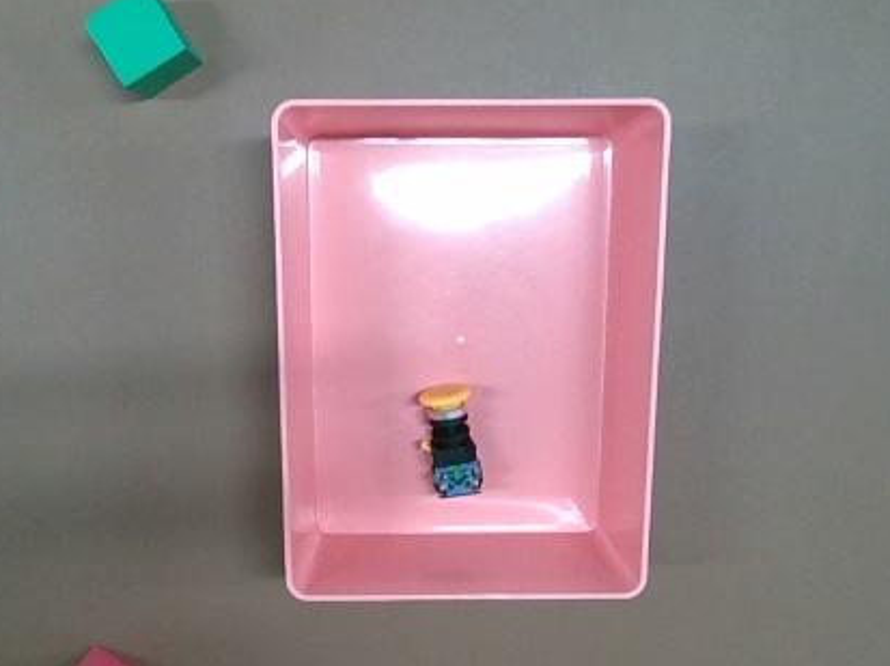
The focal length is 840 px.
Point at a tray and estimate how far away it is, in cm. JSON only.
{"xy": [294, 350], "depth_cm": 57.4}
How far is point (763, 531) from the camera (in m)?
0.653
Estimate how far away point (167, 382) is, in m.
0.630
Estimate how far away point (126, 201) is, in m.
0.602
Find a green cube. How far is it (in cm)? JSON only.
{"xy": [141, 39], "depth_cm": 53.5}
